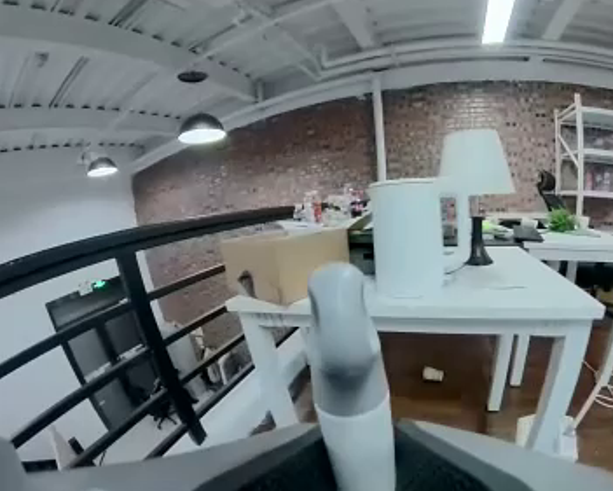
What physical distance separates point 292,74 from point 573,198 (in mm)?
4074

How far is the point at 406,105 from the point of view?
3003 millimetres

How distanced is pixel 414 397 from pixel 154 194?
612.8 centimetres

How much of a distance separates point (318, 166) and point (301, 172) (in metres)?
0.281

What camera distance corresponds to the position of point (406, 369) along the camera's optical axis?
1324 mm

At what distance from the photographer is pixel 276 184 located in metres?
4.055

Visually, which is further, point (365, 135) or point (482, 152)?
point (365, 135)

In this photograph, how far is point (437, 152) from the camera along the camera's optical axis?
291.4 centimetres

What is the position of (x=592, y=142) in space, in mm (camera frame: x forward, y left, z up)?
(1904, -3144, 1409)

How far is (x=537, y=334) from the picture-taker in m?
0.349

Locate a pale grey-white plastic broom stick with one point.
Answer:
(350, 420)

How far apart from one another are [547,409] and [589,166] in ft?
10.925

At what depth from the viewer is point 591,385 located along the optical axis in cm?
71.7

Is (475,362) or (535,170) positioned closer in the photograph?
(475,362)

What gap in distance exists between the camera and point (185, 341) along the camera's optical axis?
18.632ft

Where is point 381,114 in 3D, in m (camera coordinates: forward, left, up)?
(3.044, -0.843, 1.623)

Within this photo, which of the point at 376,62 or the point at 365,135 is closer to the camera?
the point at 376,62

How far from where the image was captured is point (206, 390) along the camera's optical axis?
5406 millimetres
